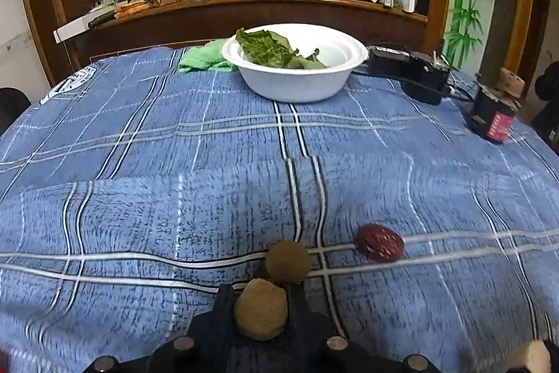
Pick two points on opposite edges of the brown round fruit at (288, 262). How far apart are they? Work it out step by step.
Actual size ≈ 2.2 cm
Edges: (264, 262), (311, 262)
Size in the image = 311 - 264 = 47 px
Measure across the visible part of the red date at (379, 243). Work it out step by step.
Actual size ≈ 1.9 cm
Edges: (373, 261), (386, 226)
Size in the image = √((386 - 373)² + (261 - 226)²) = 37 px
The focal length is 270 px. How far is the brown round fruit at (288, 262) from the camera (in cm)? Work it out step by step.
Distance = focal length × actual size / size in the image = 270 × 2.2 / 47 = 12.6 cm
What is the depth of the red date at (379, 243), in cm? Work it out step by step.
Distance = focal length × actual size / size in the image = 270 × 1.9 / 37 = 13.9 cm
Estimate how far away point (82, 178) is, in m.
0.188
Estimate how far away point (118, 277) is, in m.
0.132
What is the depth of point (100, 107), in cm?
27.7
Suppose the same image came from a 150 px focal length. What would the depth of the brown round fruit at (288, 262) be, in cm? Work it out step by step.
Distance = focal length × actual size / size in the image = 150 × 2.2 / 47 = 7.0 cm
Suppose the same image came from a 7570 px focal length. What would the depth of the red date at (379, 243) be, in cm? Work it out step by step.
Distance = focal length × actual size / size in the image = 7570 × 1.9 / 37 = 388.7 cm
